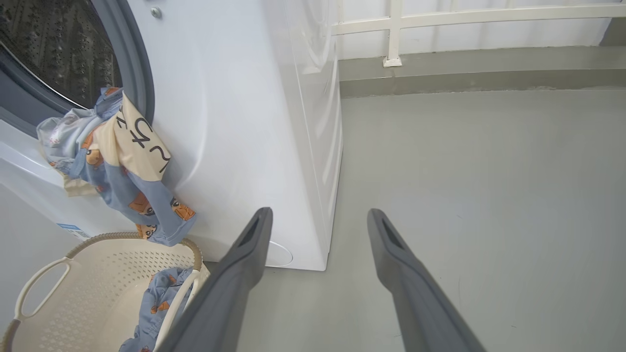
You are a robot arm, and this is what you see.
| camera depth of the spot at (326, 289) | 41.7 centimetres. |
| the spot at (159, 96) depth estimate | 24.5 centimetres. |
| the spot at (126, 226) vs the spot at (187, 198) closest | The spot at (187, 198). |
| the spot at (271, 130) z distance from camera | 22.9 centimetres. |
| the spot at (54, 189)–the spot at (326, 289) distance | 48.7 centimetres. |
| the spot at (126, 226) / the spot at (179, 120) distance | 29.9 centimetres. |
